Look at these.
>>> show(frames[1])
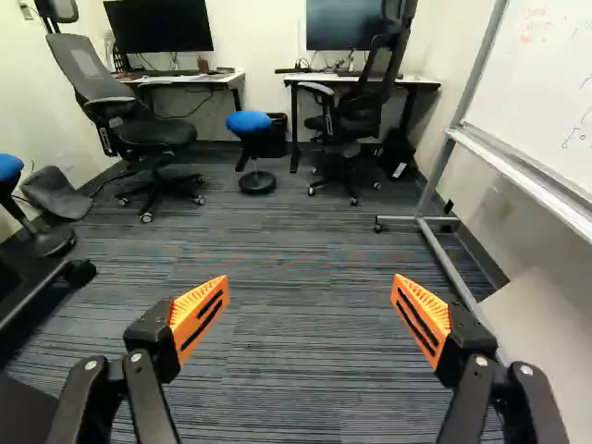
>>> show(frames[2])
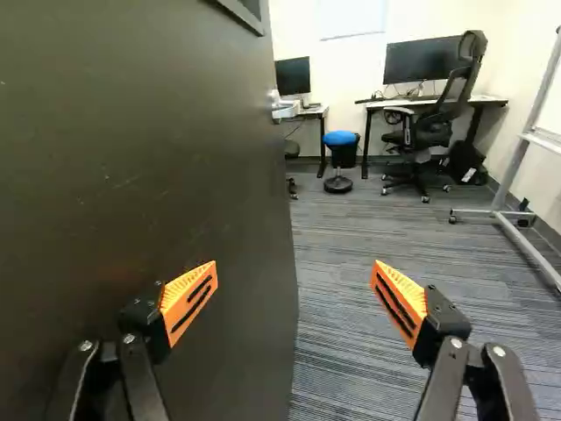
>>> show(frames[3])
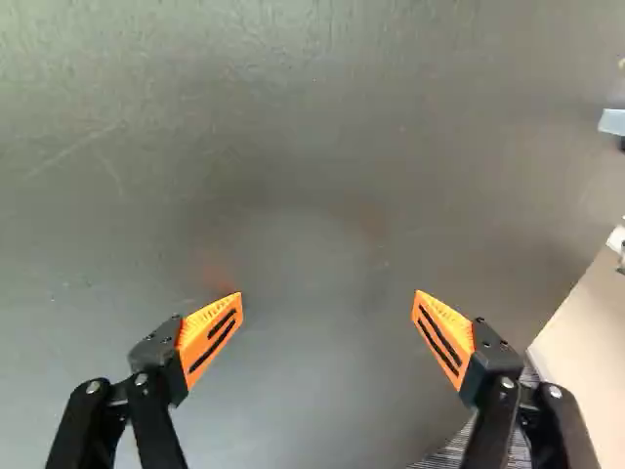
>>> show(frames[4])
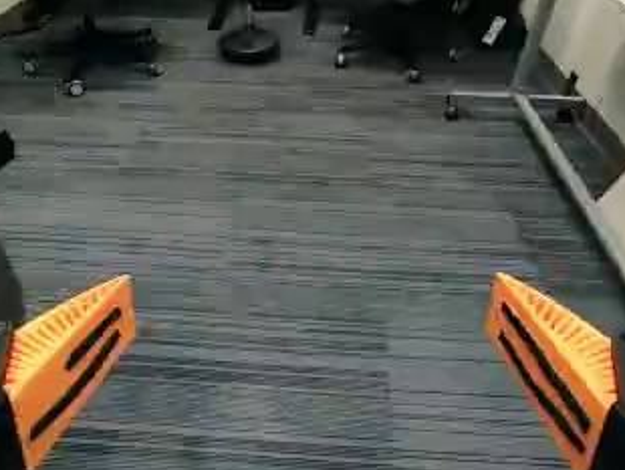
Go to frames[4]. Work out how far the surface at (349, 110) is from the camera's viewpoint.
6.7ft
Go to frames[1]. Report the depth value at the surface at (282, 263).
4.3ft
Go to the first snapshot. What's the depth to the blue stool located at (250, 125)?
4.9ft
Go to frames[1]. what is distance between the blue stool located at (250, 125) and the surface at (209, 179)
2.7ft
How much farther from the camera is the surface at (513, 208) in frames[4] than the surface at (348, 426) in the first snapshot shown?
2.8ft
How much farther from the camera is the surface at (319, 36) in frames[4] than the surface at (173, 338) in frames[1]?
8.1ft
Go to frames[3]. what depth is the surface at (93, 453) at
0.3ft
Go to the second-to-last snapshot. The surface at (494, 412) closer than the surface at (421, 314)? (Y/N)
Y
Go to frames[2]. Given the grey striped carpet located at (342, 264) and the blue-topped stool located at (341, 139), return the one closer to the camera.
The grey striped carpet
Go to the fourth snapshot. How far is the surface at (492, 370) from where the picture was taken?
3.9ft
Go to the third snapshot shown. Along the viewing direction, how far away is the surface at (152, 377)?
0.3ft
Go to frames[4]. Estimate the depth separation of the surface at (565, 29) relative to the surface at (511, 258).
2.2ft
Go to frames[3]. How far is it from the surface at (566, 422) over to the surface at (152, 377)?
0.6ft
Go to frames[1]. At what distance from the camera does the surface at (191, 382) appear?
2.8ft
